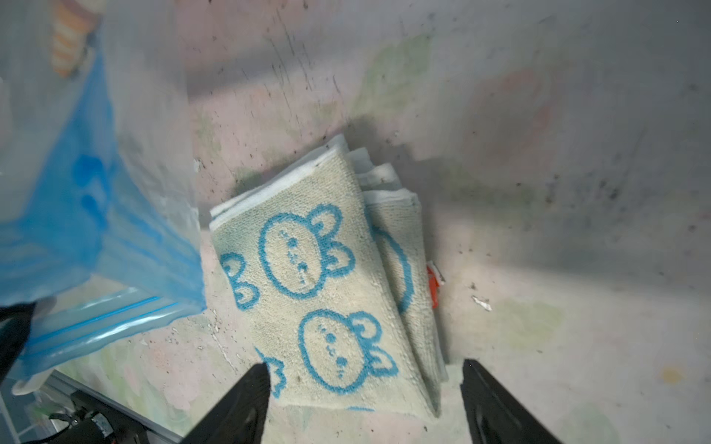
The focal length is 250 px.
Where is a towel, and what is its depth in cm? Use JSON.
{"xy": [292, 238], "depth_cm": 15.1}
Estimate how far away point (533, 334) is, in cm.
13.1
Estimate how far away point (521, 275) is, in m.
0.128
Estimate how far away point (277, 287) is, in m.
0.162
